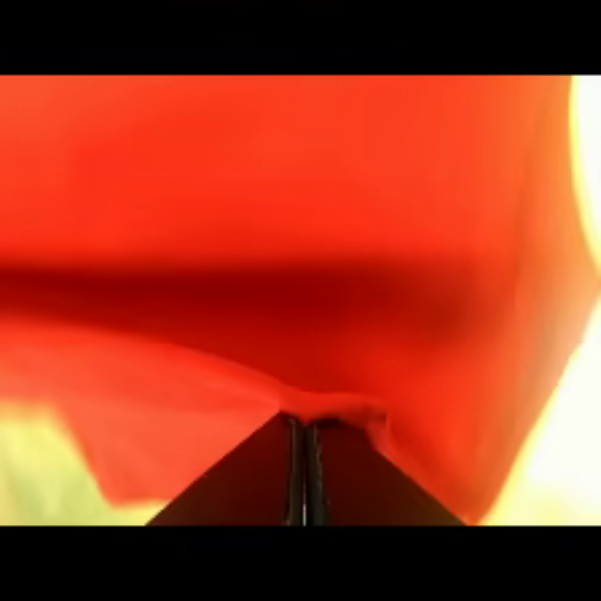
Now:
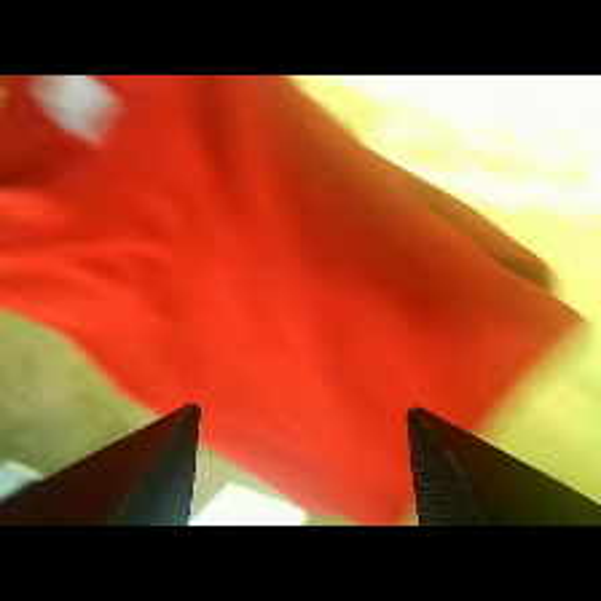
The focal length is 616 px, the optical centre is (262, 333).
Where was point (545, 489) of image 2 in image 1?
on the gripper
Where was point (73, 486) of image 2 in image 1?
on the gripper
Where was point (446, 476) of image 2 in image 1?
on the gripper
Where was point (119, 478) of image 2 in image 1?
on the gripper
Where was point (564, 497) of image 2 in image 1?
on the gripper
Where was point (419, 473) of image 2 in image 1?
on the gripper
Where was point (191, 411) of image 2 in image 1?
on the gripper
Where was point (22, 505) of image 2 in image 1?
on the gripper
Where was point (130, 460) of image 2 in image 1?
on the gripper
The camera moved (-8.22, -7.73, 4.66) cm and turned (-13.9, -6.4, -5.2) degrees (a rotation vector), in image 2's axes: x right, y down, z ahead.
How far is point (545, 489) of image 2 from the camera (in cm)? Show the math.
In image 1: it moves with the camera, so can't triangulate
Depth by eye ≈ 11.3 cm
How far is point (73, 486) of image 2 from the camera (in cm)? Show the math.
In image 1: it moves with the camera, so can't triangulate
Depth by eye ≈ 11.2 cm
